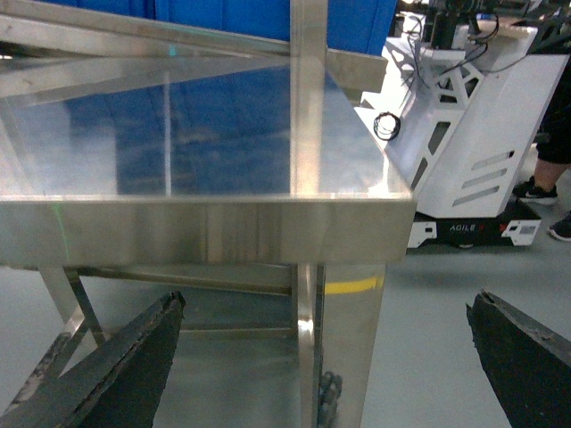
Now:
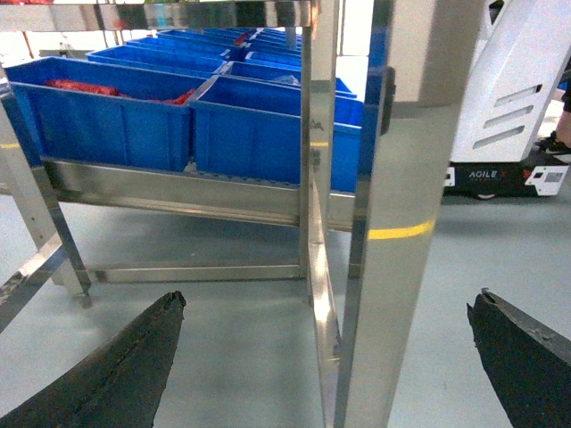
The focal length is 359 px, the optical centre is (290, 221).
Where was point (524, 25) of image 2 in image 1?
[496, 101]
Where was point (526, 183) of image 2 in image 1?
[503, 235]
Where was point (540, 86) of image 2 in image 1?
[512, 152]
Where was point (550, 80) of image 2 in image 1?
[521, 147]
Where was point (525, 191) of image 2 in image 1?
[501, 242]
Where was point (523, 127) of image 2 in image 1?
[498, 187]
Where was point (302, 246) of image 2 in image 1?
[293, 311]
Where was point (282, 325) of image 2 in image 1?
[274, 385]
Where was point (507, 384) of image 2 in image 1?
on the gripper
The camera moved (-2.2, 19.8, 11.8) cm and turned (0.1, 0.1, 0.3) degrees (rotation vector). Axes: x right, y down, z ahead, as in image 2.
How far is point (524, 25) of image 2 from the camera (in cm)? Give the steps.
In image 1: (496, 101)
Lens distortion: small
Without the rotation = (496, 101) rotated by (-0.1, -0.1, -0.3) degrees = (494, 101)
Disparity in y = 101 − 25 = 76 px
Pixels from centre = 101 − 221 = -120 px
Depth = (focal length × move down − pixels from centre × move ahead) ÷ disparity = (359 × 19.8 − (-120) × 11.8) ÷ 76 = (7108.2 − (-1416)) ÷ 76 = 8524.2 ÷ 76 = 112.2 cm
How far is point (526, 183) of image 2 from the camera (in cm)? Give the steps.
In image 1: (503, 235)
Lens distortion: small
Without the rotation = (503, 235) rotated by (-0.1, -0.1, -0.3) degrees = (502, 235)
Disparity in y = 235 − 183 = 52 px
Pixels from centre = 235 − 221 = 14 px
Depth = (focal length × move down − pixels from centre × move ahead) ÷ disparity = (359 × 19.8 − 14 × 11.8) ÷ 52 = (7108.2 − 165.2) ÷ 52 = 6943 ÷ 52 = 133.5 cm
